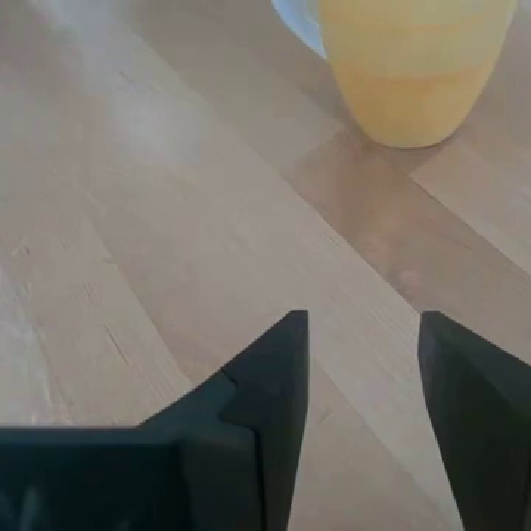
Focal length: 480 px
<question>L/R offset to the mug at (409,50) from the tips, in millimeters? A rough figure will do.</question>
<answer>It's 24 mm to the right.</answer>
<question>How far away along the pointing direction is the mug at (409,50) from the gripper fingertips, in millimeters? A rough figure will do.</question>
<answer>Around 108 mm forward.</answer>
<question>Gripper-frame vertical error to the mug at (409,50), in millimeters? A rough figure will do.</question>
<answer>A correction of 68 mm up.</answer>
